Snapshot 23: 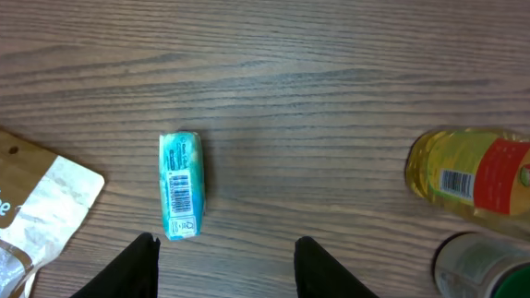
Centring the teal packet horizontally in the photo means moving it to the right.
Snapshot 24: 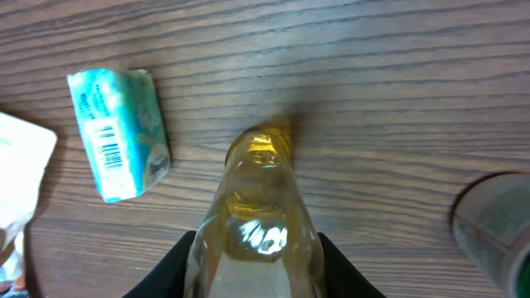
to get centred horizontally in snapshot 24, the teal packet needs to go right.
